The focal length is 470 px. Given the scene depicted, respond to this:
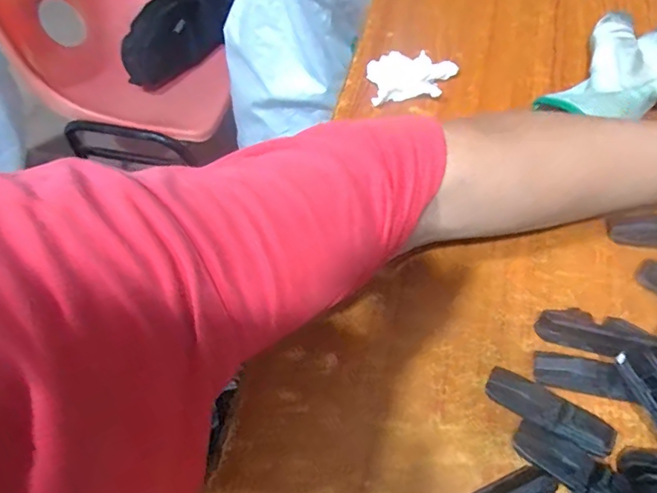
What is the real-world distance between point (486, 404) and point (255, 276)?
0.18 metres

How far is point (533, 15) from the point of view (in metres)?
0.46

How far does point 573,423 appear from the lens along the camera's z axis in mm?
270

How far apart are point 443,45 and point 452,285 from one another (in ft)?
0.82

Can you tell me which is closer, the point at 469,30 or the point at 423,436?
the point at 423,436

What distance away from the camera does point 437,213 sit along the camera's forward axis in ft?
0.89

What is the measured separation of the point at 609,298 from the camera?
31.9 cm

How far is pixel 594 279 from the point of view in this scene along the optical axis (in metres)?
0.33

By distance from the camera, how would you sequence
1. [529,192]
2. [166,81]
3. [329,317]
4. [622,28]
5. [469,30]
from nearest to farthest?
[529,192]
[329,317]
[622,28]
[469,30]
[166,81]

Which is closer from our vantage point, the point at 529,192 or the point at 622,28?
the point at 529,192

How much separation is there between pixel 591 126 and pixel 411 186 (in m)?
0.12

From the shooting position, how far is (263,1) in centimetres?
64.9

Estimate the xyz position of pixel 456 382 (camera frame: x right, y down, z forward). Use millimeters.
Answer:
(81, 86, 298)

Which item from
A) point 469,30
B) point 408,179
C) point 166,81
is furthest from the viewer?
point 166,81

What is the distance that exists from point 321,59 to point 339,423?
1.692 feet

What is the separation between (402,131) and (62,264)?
17.9cm

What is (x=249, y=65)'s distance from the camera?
701mm

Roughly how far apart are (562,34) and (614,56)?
6.8cm

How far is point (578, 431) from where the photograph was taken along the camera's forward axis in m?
0.27

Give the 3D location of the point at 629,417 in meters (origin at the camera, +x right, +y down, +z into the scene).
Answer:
(0.181, 0.103, 0.282)

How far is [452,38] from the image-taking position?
453mm

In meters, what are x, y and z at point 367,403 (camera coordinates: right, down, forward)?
(0.025, 0.098, 0.296)

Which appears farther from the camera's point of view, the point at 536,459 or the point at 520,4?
the point at 520,4
